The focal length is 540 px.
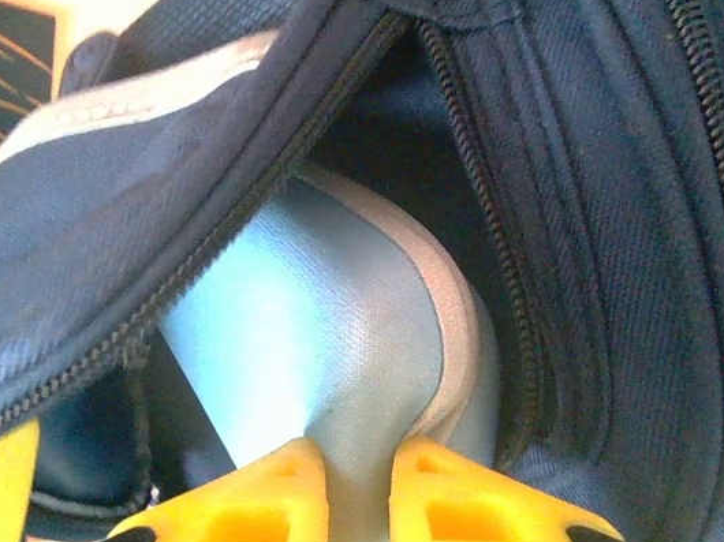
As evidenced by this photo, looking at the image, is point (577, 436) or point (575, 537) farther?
point (577, 436)

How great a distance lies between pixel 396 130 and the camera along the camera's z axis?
0.377ft

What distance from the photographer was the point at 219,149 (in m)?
0.079

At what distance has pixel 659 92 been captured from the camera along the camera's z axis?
95 mm

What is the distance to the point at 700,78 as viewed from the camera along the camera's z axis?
0.094m

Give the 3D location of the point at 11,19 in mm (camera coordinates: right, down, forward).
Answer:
(-395, -283, 591)

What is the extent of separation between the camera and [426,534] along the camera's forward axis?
2.43 inches

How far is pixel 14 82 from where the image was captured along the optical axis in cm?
59.4

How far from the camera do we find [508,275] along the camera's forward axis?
106mm

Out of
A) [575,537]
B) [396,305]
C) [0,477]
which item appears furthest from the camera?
[0,477]

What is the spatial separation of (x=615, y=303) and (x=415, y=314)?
0.136 ft

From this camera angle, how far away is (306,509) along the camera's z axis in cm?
6.8

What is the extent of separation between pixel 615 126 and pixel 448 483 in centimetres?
6.9

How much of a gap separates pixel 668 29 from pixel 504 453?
88 millimetres

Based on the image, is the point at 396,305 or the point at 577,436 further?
the point at 577,436

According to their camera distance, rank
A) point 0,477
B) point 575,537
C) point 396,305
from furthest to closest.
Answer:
1. point 0,477
2. point 396,305
3. point 575,537

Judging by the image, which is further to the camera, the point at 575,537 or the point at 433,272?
the point at 433,272

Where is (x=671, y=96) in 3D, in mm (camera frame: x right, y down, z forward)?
(54, -31, 95)

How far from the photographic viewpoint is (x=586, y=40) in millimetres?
99

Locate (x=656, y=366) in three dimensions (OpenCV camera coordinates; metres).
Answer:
(0.059, 0.019, 0.109)

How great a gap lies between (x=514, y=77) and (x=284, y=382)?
7.2 centimetres

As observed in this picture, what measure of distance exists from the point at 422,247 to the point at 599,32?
0.166 feet
